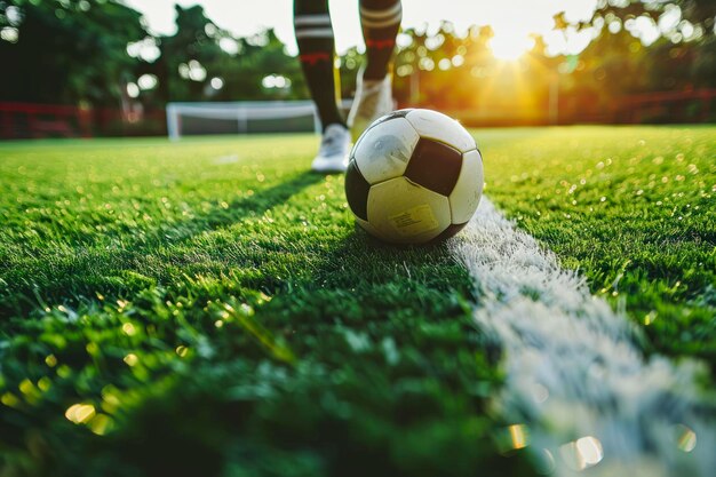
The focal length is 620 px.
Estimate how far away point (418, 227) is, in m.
0.913
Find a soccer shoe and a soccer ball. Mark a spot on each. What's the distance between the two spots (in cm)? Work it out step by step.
Soccer shoe: at (370, 103), depth ≈ 181.2 cm
Soccer ball: at (414, 177), depth ≈ 91.4 cm
Gap in the image plane ≈ 30.7 cm
Depth gap = 181.2 - 91.4 = 89.8 cm
Distance = √(gap in the image plane² + depth gap²) = √(30.7² + 89.8²) = 94.9 cm
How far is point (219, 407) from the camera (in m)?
0.600
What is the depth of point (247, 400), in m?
0.602
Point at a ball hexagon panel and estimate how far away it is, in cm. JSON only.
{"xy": [407, 212], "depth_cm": 91.0}
